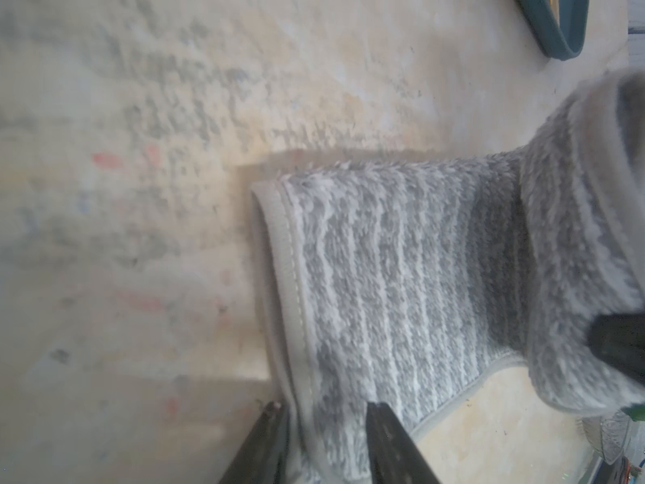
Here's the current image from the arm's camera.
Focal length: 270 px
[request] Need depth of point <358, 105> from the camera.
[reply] 0.112 metres
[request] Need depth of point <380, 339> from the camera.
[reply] 0.099 metres
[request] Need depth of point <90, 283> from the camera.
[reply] 0.063 metres
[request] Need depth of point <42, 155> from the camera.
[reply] 0.059 metres
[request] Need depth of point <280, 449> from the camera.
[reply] 0.080 metres
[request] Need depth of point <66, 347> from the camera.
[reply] 0.061 metres
